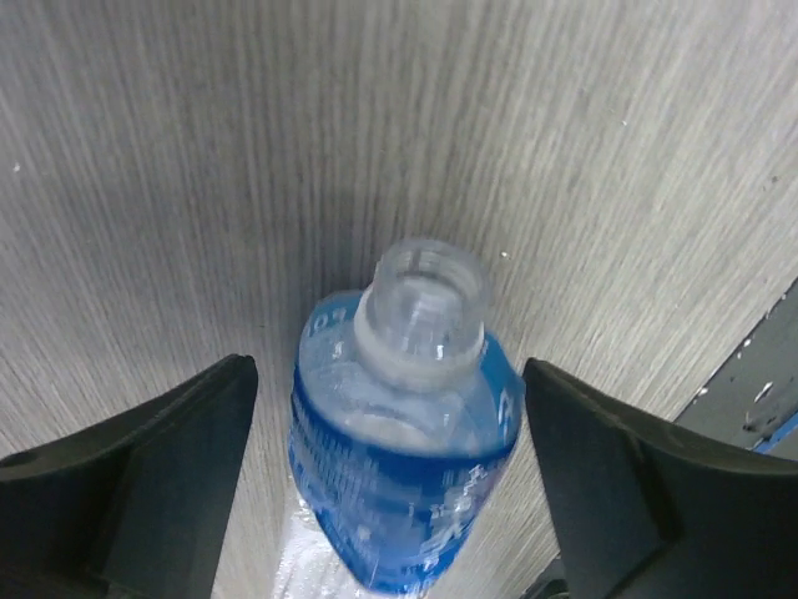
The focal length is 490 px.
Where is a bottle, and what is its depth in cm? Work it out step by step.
Pixel: (408, 393)
Edges: (292, 405), (518, 428)
Size in the image = sqrt((518 - 292)^2 + (428 - 405)^2) = 227 px
Physical size ≈ 6.1 cm
Depth = focal length * physical size / size in the image = 490 * 6.1 / 227 = 13.2 cm
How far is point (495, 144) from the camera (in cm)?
12.1
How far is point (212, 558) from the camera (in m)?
0.12
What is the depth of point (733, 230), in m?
0.15
